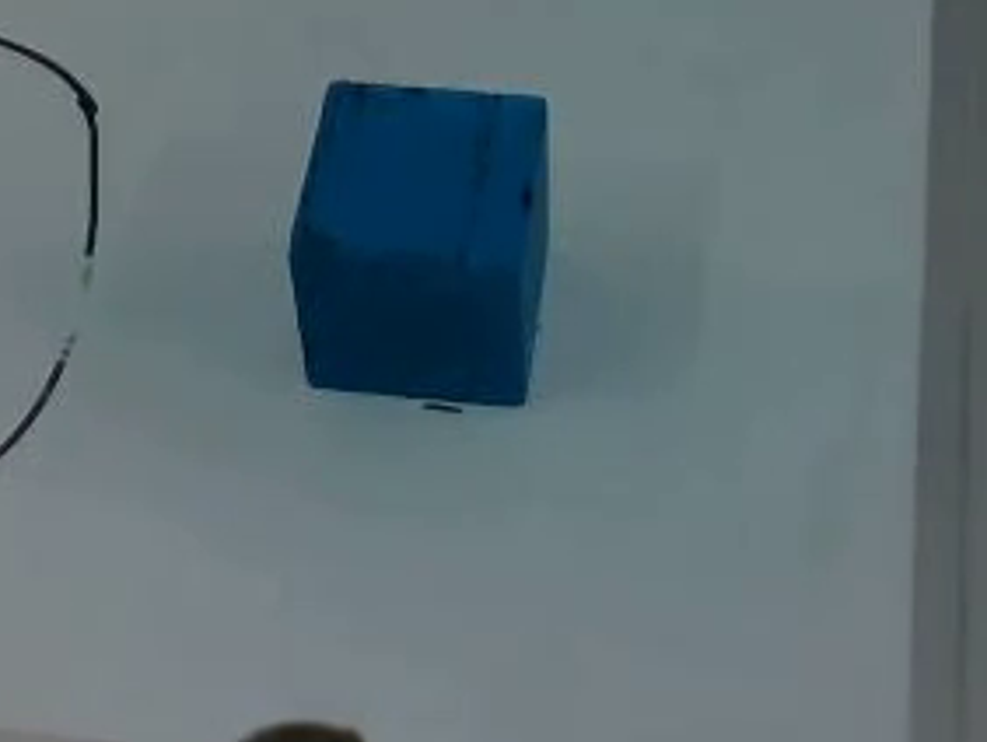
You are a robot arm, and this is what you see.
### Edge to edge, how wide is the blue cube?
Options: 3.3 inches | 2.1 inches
2.1 inches

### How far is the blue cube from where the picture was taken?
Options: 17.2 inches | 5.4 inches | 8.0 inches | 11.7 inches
17.2 inches

